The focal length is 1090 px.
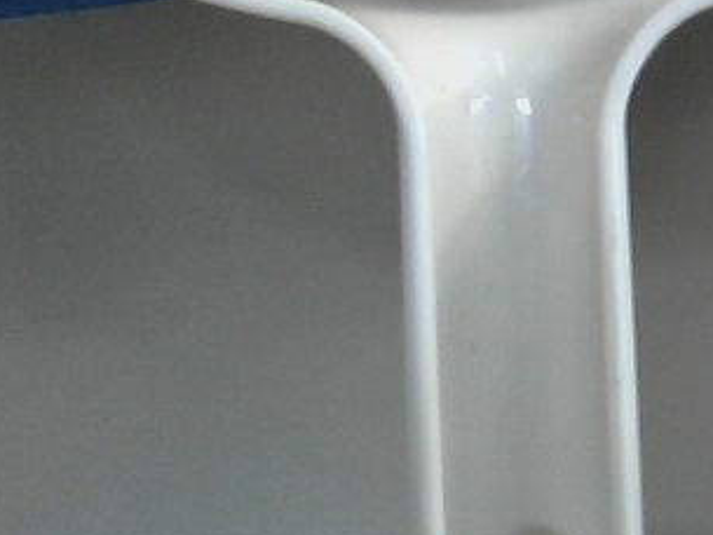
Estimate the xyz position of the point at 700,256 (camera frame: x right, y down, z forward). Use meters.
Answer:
(0.069, -0.002, 0.214)

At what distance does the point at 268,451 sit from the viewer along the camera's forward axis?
0.231 meters

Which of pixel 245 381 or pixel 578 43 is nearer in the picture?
pixel 578 43

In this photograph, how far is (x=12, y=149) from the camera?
225mm

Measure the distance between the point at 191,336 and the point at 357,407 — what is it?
37 millimetres

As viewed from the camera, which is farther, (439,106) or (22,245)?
(22,245)

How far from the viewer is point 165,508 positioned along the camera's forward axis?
0.236 meters

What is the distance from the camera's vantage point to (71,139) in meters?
0.224

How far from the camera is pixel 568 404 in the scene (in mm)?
143

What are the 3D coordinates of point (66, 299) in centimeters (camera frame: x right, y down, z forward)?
(-5.9, 0.7, 23.0)

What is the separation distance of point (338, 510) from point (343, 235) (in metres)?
0.059

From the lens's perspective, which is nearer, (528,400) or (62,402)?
(528,400)

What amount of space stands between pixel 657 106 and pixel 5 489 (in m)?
0.158

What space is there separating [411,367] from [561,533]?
0.030 metres

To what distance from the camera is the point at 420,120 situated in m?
0.146

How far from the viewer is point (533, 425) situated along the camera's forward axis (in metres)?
0.144

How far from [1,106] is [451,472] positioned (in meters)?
0.129

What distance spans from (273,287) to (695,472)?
0.312ft

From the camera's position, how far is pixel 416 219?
0.470 ft

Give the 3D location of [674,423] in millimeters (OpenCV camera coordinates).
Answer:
(65, 32, 219)

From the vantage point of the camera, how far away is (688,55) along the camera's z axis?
20.8cm
